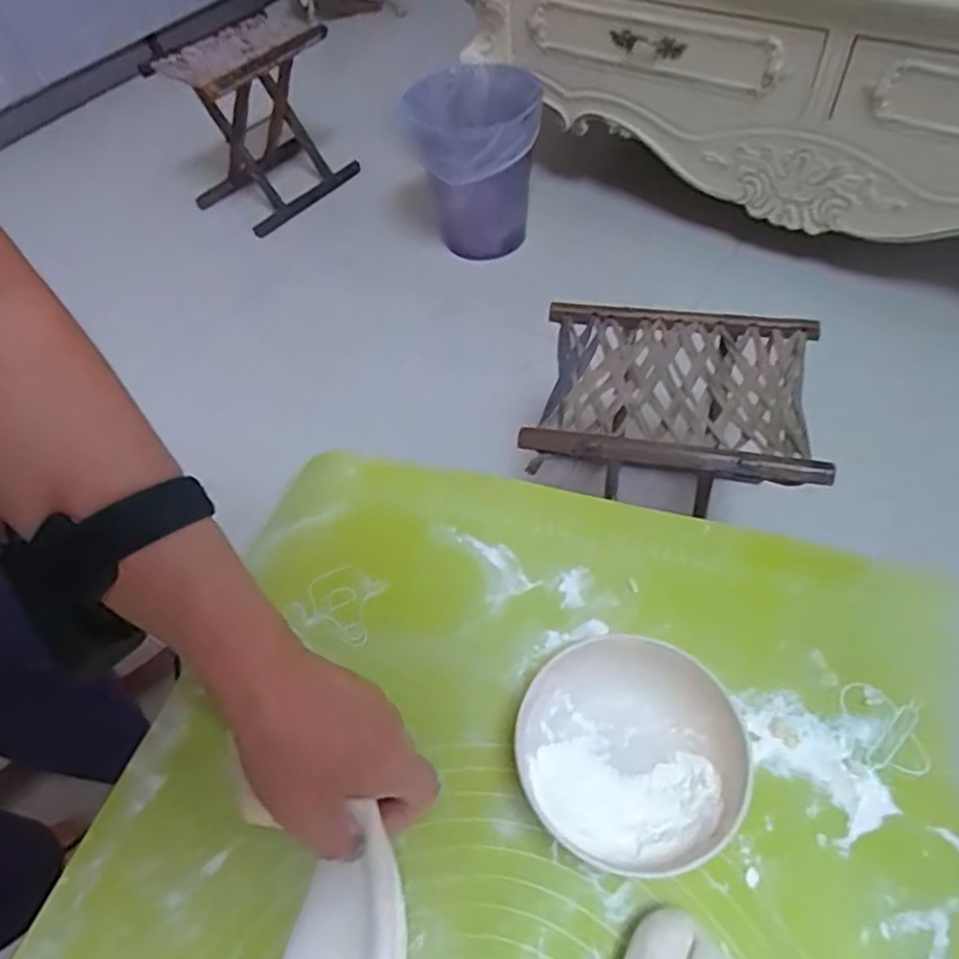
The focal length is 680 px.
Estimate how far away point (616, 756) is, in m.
0.323
